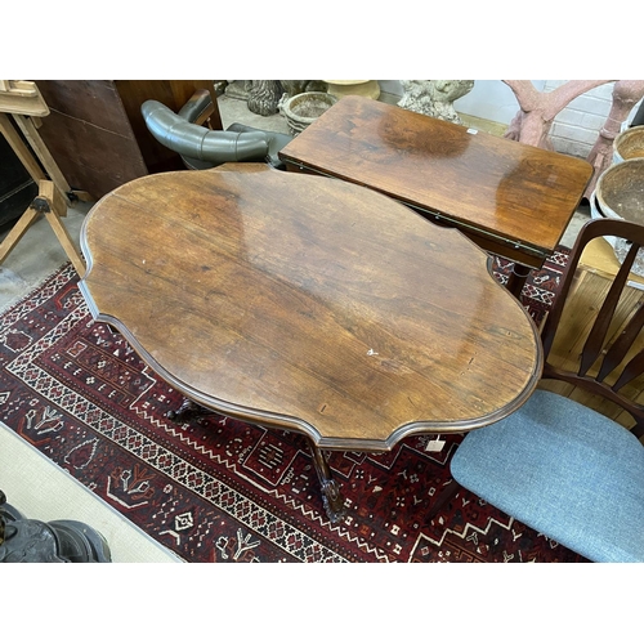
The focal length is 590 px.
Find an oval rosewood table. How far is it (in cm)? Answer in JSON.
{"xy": [308, 307], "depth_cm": 147.8}
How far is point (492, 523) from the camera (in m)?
1.772
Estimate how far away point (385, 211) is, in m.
1.685
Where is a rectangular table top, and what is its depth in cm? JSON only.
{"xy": [447, 174], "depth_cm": 187.9}
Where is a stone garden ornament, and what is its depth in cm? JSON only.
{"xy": [434, 97], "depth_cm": 281.8}
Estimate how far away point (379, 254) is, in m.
1.580
